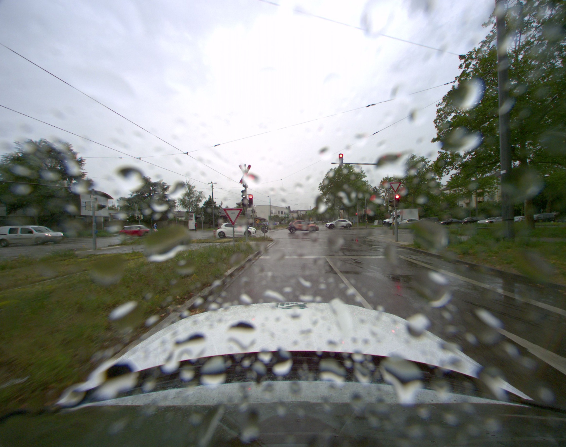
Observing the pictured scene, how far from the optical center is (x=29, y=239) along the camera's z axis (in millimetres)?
18782

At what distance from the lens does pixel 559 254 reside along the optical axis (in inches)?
245

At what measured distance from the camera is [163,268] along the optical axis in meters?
5.86

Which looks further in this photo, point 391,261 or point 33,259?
point 33,259

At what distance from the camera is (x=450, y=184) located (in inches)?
1710

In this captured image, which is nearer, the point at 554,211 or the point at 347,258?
the point at 347,258

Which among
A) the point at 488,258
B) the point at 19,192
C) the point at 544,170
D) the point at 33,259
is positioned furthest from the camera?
the point at 544,170

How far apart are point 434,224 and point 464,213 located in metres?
39.9

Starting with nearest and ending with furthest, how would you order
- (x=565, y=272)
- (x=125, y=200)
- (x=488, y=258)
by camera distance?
(x=565, y=272), (x=488, y=258), (x=125, y=200)

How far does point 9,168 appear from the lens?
3215 centimetres

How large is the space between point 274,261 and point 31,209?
58.5m

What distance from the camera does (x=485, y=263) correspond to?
21.8 feet

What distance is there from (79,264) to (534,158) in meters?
36.2

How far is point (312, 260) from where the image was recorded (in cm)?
812

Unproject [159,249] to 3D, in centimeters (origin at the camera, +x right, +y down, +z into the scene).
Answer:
(-750, 156, 1242)

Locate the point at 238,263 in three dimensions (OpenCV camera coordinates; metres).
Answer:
(-1.64, 1.36, 7.12)

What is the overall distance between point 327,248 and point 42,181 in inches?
1834

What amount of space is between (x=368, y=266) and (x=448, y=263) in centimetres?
300

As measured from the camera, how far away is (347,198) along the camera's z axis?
2089 inches

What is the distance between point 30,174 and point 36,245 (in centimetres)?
2567

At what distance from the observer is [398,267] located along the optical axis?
686 cm

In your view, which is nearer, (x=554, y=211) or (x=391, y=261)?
(x=391, y=261)

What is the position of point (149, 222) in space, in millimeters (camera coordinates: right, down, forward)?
(-31527, 108, 48461)
